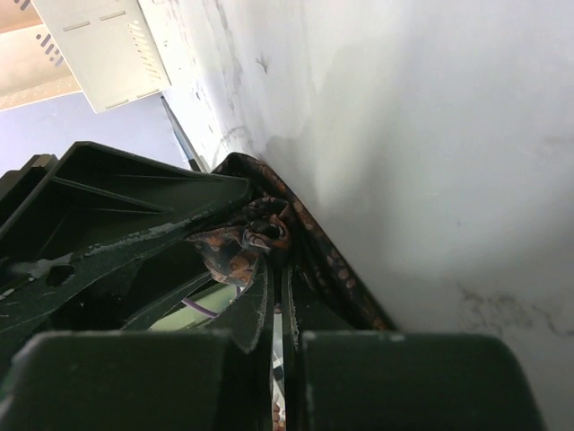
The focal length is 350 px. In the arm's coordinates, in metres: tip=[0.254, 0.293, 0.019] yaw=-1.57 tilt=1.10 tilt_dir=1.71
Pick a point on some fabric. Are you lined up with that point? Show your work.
Fabric: at (275, 228)
Spot straight below the gripper: (280, 265)
Error right in the image ≈ -0.005 m
Error up in the image ≈ 0.022 m
Image right, in the arm's axes = (cos(yaw), sin(yaw)) = (cos(-1.57), sin(-1.57)) = (0.001, -1.000)
Image up, in the arm's axes = (-sin(yaw), cos(yaw)) = (1.000, 0.001)
Move = error right · image right + error up · image up = -0.005 · (0.001, -1.000) + 0.022 · (1.000, 0.001) = (0.022, 0.005) m
Goal = tip + move = (0.254, 0.293) + (0.022, 0.005) = (0.276, 0.298) m
Distance to move = √(0.022² + 0.005²) = 0.023 m
Lined up (within 0.02 m)? 0.023 ≥ 0.02, so no
